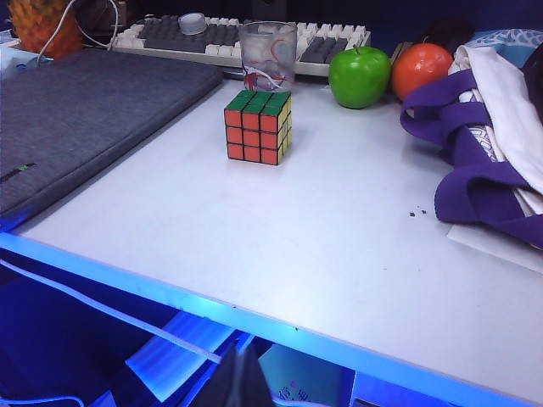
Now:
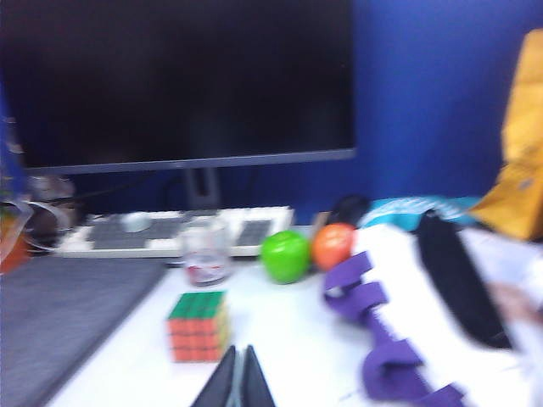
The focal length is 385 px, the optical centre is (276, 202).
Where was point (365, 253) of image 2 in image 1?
[466, 71]
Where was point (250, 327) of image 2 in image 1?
[312, 143]
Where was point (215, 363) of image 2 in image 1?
[275, 166]
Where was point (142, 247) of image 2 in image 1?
[198, 51]
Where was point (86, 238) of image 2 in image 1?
[138, 35]
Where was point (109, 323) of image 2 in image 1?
[163, 114]
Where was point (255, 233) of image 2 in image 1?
[326, 51]
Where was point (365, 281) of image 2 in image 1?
[462, 100]
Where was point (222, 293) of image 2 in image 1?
[286, 94]
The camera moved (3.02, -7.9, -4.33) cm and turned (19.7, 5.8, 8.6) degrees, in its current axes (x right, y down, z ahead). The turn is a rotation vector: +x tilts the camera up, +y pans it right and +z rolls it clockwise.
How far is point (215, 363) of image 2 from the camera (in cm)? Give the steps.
Same point in image 1: (275, 166)
Lens distortion: small
Corrected for the turn = (275, 166) rotated by (-19.7, -5.8, -8.6) degrees = (240, 304)
Disparity in y = 304 − 363 = -59 px
Pixels from centre = 304 − 202 = 102 px
Depth = (focal length × move down − pixels from centre × move ahead) ÷ disparity = (385 × (-7.9) − 102 × (-4.33)) ÷ (-59) = (-3041.5 − (-441.66)) ÷ (-59) = -2599.84 ÷ (-59) = 44.1 cm
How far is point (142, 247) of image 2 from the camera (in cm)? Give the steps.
Same point in image 1: (198, 51)
Lens distortion: small
Corrected for the turn = (198, 51) rotated by (-19.7, -5.8, -8.6) degrees = (151, 203)
Disparity in y = 203 − 247 = -44 px
Pixels from centre = 203 − 202 = 1 px
Depth = (focal length × move down − pixels from centre × move ahead) ÷ disparity = (385 × (-7.9) − 1 × (-4.33)) ÷ (-44) = (-3041.5 − (-4.33)) ÷ (-44) = -3037.17 ÷ (-44) = 69.0 cm
